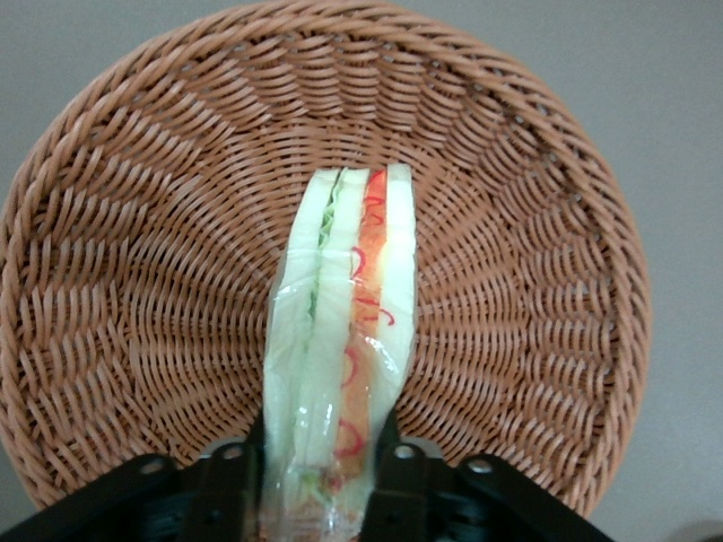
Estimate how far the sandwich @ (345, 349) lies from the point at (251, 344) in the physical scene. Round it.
My estimate is 10 centimetres.

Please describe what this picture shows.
The picture shows a clear-wrapped sandwich with white bread and orange and green fillings between the black jaws of a gripper, with a round brown woven basket on a grey surface behind it.

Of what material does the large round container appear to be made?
Woven wicker or a similar material

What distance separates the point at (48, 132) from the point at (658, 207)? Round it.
Somewhere around 31 centimetres.

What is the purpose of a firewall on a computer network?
A firewall monitors network traffic and blocks connections that its rules do not permit.

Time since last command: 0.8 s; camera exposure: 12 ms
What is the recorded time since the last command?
The time since the last command is 0.8 s.

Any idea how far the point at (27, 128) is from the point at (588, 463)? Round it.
Approximately 33 centimetres.

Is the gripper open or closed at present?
The gripper appears to be closed around the item between its jaws.

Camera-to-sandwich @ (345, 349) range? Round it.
Estimated at 15 centimetres.

